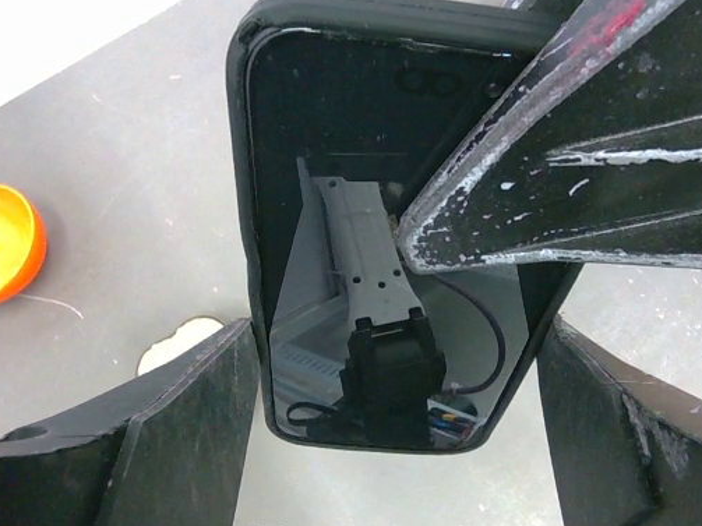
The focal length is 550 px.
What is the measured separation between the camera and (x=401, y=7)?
8.4cm

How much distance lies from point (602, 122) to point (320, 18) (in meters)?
0.045

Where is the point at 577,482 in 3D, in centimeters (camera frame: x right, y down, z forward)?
(4.7, 4.5, 10.9)

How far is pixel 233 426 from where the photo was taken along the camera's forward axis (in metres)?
0.123

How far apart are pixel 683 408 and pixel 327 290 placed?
7.6 centimetres

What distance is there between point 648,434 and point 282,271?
8.0 cm

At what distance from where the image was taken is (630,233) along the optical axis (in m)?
0.092

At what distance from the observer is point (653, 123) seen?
7.6 cm

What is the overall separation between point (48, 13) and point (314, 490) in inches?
21.96

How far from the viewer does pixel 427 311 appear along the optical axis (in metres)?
0.131

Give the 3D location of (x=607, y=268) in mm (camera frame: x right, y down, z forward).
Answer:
(215, 5, 441)

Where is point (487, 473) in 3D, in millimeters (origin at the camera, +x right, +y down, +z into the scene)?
(104, 161, 407)

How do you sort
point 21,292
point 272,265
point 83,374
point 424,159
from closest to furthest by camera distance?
point 424,159 < point 272,265 < point 83,374 < point 21,292

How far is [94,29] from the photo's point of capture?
634 millimetres

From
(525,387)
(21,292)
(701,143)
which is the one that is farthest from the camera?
(21,292)

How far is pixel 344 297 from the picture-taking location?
5.09 inches

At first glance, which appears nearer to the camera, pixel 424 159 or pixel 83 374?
pixel 424 159

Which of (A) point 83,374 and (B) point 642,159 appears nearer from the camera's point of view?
(B) point 642,159

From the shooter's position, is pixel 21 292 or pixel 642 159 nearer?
pixel 642 159

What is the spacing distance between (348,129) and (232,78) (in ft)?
0.069

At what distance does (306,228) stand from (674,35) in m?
0.074

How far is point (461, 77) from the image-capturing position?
0.287ft

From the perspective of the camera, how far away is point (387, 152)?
0.100 meters
